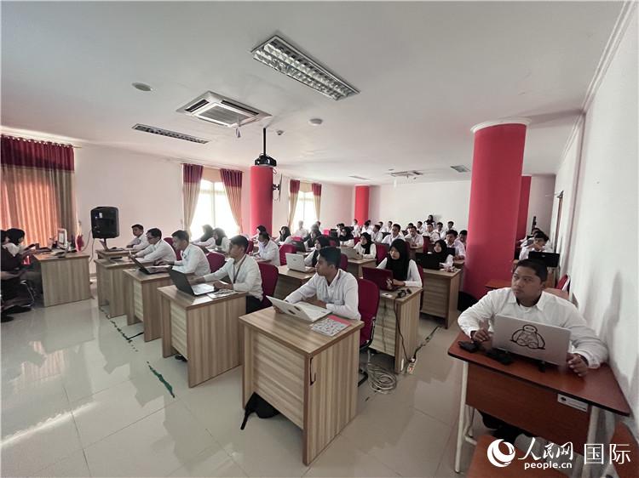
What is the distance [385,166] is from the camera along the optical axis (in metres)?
7.39

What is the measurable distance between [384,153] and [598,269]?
4452 millimetres

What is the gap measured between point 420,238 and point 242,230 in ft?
18.7

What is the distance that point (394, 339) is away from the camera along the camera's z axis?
2.76 metres

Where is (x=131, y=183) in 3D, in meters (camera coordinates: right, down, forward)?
(-4.58, -1.36, 6.29)

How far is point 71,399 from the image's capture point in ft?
7.47

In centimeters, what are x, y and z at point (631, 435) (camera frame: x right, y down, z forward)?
(129, 81, 106)

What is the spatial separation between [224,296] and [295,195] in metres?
8.27

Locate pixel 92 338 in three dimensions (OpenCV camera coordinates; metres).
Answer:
(-2.92, 1.29, 3.31)

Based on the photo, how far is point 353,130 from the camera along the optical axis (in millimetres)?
4219

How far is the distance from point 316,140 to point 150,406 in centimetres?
447

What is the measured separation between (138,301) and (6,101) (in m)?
3.00

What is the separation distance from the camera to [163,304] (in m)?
2.84

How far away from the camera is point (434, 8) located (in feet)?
5.36

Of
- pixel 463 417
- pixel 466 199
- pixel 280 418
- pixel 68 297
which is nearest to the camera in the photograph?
pixel 463 417

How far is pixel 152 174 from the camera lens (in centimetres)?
664

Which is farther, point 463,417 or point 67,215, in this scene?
point 67,215

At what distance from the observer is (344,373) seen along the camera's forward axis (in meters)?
1.91

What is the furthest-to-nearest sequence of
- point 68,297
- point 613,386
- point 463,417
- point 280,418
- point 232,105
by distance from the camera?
point 68,297
point 232,105
point 280,418
point 463,417
point 613,386

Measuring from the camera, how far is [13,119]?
12.9 feet

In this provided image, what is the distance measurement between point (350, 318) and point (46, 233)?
6.52m

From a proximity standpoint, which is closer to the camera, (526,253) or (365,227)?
(526,253)

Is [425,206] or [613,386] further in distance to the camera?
[425,206]
